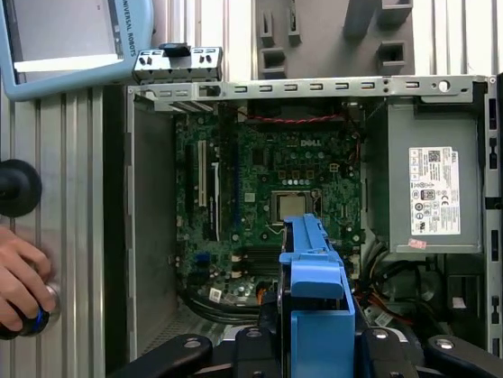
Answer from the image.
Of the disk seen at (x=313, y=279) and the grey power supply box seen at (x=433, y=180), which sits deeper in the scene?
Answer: the grey power supply box
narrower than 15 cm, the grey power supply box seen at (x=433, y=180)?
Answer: yes
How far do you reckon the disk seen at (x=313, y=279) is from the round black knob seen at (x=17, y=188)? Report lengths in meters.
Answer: 0.545 m
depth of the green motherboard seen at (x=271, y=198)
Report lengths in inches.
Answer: 18.1 in
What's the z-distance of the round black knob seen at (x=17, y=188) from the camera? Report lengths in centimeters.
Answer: 49.7 cm
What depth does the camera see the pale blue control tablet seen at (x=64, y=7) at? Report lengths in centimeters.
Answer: 47.8 cm
